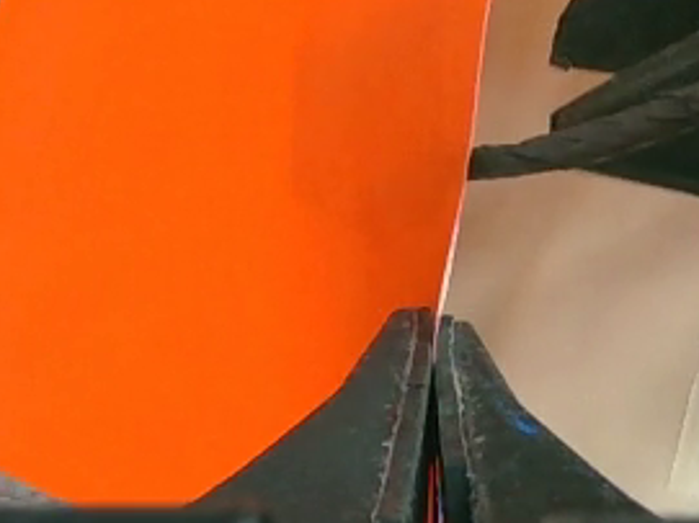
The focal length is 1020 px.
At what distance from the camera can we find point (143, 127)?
0.775 ft

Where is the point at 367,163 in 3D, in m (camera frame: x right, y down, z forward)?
(0.003, -0.017, 0.172)

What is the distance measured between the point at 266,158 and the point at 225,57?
3.3 centimetres

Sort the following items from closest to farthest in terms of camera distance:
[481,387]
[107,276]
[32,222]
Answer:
[481,387]
[107,276]
[32,222]

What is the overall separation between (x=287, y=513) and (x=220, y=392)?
0.387 ft

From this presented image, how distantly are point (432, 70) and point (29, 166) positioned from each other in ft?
0.472

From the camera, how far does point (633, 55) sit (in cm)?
21.0

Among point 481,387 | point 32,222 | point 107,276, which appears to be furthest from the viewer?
point 32,222

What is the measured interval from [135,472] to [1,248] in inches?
3.42

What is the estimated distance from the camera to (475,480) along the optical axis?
0.085m

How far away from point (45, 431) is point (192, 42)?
9.4cm

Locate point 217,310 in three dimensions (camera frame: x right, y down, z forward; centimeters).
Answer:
(-2.5, 0.9, 19.8)

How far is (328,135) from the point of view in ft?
0.607

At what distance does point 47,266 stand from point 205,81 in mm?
64

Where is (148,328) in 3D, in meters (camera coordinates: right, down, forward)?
(-0.041, 0.014, 0.215)

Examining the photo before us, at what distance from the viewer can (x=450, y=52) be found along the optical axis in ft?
0.526

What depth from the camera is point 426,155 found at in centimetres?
15.8

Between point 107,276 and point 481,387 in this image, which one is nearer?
point 481,387

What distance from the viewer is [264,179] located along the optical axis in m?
0.198

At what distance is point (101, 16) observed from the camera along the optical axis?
10.41 inches

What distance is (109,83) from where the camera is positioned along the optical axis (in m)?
0.252

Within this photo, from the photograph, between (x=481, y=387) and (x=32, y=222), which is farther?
(x=32, y=222)
